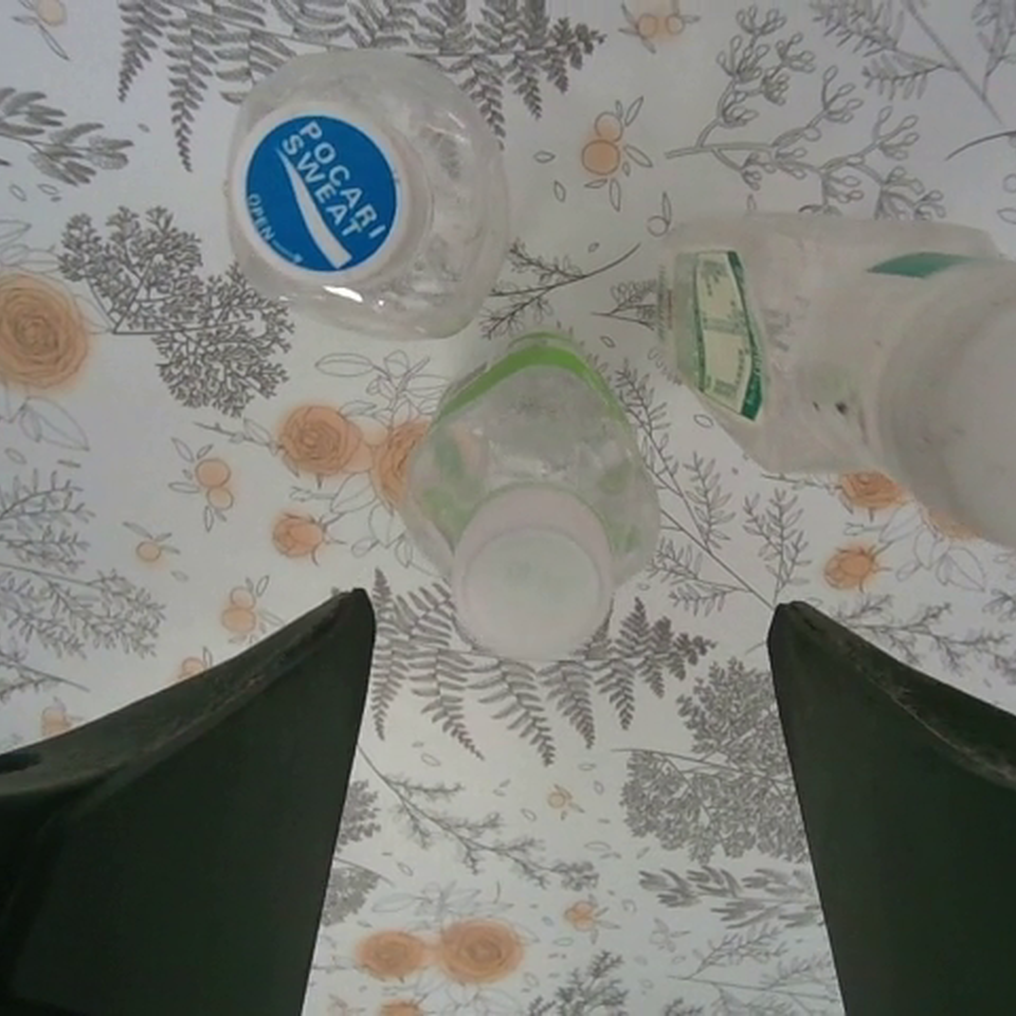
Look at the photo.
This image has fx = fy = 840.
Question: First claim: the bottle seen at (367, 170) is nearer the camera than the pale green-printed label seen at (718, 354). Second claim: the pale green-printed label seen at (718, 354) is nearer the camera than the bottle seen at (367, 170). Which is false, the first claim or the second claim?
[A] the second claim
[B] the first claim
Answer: A

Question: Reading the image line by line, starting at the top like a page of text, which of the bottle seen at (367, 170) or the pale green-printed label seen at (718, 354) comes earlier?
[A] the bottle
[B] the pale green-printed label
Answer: A

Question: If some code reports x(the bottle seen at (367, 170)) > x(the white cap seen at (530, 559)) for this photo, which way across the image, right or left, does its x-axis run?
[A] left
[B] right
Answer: A

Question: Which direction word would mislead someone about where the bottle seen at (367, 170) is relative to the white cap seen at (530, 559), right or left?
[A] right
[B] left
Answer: A

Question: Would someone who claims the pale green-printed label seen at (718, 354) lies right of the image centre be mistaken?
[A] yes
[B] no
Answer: B

